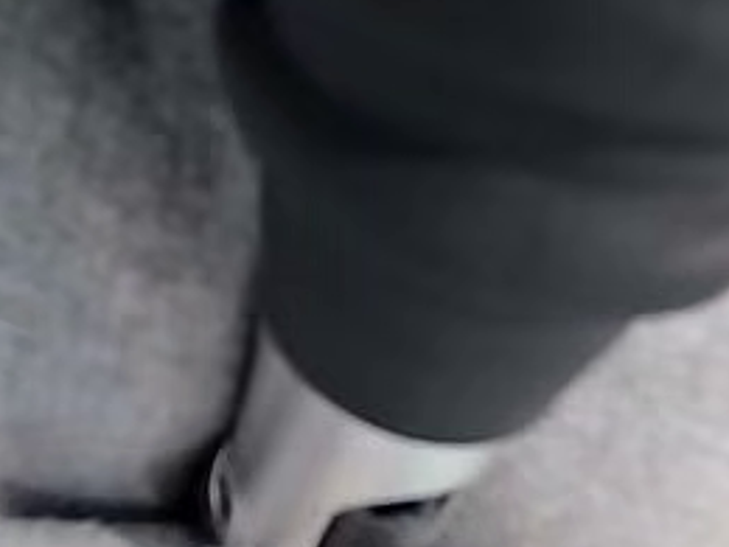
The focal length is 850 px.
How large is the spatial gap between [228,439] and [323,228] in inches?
1.08

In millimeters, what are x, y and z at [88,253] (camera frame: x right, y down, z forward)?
(-25, -2, 72)

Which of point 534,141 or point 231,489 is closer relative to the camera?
point 534,141

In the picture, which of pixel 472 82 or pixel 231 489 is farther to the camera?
pixel 231 489

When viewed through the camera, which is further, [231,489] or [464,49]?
[231,489]

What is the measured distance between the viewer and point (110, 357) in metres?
0.074

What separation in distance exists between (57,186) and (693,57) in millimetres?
50

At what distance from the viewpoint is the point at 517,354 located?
0.232ft

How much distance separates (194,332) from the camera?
76mm

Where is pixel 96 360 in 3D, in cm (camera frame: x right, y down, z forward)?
(-2.4, 0.8, 7.3)

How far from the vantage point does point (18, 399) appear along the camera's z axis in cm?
7.3

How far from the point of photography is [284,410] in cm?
7.6

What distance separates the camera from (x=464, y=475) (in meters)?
0.081

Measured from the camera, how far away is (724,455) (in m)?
0.093

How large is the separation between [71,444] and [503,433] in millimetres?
39

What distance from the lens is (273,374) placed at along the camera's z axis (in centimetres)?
7.5

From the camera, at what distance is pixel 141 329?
74 mm

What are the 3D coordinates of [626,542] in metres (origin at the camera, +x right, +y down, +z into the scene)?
(0.028, 0.029, 0.096)

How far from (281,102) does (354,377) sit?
24 millimetres
